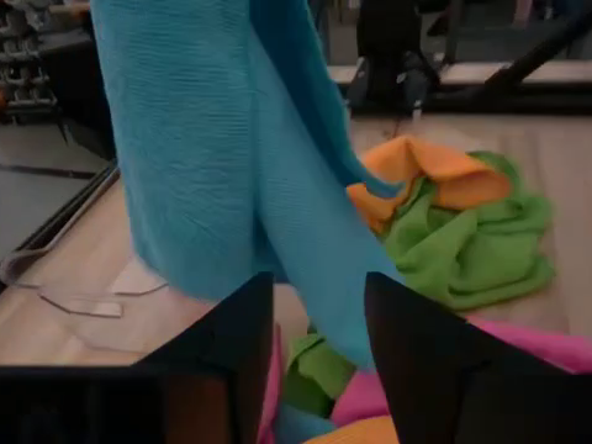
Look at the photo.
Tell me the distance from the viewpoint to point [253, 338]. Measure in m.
0.074 metres or so.
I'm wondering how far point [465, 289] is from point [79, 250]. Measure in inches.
Close to 17.0 inches.
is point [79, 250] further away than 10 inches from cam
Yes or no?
yes
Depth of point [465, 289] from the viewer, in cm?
About 34.6 centimetres.
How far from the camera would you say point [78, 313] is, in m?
I'd estimate 0.397 metres.
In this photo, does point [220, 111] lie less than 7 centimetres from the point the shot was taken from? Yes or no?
no
